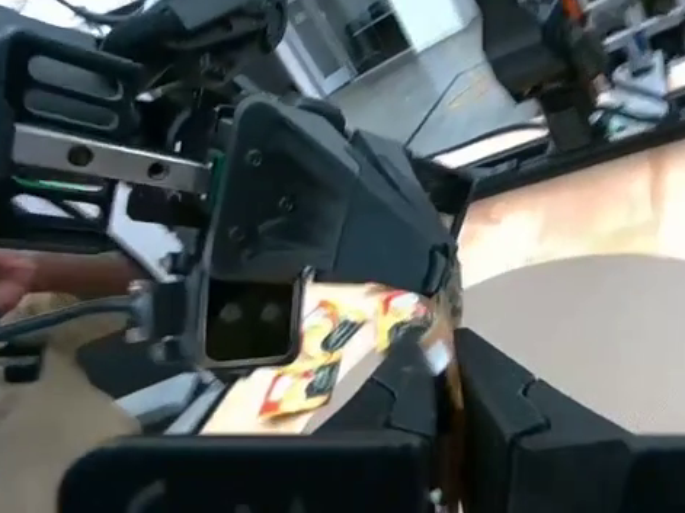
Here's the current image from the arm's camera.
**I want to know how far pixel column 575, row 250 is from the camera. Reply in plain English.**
Pixel column 575, row 250 appears at a camera distance of 37.4 cm.

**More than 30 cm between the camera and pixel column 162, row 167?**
no

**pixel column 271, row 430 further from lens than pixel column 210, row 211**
yes

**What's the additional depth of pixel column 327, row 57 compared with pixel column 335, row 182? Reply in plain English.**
Measured from the camera, pixel column 327, row 57 sits behind pixel column 335, row 182 by 417.5 cm.

